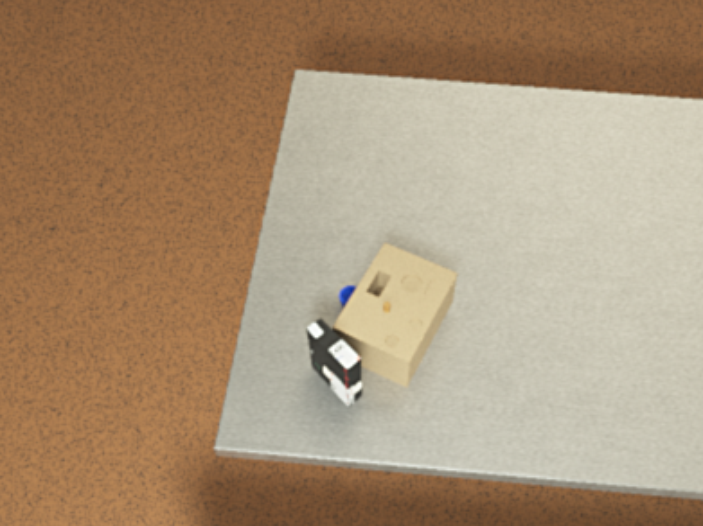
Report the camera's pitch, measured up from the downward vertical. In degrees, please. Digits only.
34
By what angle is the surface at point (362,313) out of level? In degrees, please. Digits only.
0
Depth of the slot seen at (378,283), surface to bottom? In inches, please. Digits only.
1.5
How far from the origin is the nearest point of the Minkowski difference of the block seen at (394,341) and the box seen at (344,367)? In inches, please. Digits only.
0.6
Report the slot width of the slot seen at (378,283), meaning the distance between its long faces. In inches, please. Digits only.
0.8
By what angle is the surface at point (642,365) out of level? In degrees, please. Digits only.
0
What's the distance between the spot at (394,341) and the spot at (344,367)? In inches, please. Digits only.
3.7
